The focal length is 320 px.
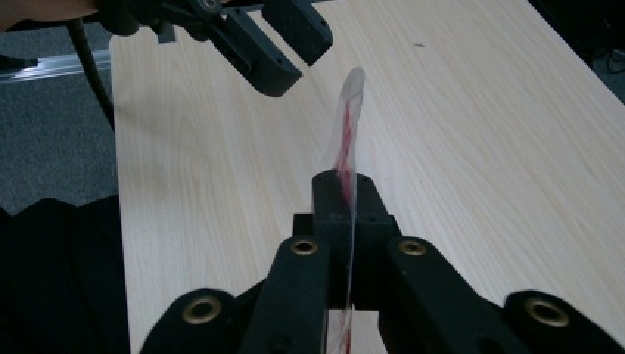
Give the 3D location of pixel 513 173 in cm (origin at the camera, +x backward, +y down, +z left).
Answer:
(-34.5, -0.3, -21.8)

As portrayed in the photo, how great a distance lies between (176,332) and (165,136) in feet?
1.03

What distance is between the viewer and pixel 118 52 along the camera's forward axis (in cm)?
37.4

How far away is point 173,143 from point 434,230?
0.27 metres

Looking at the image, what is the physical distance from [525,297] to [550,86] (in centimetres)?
46.6

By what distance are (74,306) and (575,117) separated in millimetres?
597

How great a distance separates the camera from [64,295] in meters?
0.32

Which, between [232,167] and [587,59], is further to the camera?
[587,59]

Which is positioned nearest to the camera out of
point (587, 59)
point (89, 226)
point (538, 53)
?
point (89, 226)

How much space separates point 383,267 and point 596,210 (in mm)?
383

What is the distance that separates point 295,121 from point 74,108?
1035mm

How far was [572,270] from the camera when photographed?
302 mm

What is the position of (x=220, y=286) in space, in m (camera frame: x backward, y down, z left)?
(-0.269, 0.093, 0.077)

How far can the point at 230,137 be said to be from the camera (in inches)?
13.19

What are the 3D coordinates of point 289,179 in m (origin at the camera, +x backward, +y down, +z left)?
(-0.319, 0.003, 0.022)

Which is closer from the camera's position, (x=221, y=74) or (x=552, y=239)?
(x=552, y=239)

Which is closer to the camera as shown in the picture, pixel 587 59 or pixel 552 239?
pixel 552 239

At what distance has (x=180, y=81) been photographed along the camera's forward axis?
0.36 m

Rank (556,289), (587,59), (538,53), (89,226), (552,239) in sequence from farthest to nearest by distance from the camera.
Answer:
(587,59) → (538,53) → (89,226) → (552,239) → (556,289)

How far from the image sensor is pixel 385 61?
0.41 m

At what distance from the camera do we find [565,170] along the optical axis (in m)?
0.35

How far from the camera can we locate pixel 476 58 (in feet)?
1.38

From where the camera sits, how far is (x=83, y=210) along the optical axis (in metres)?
0.37
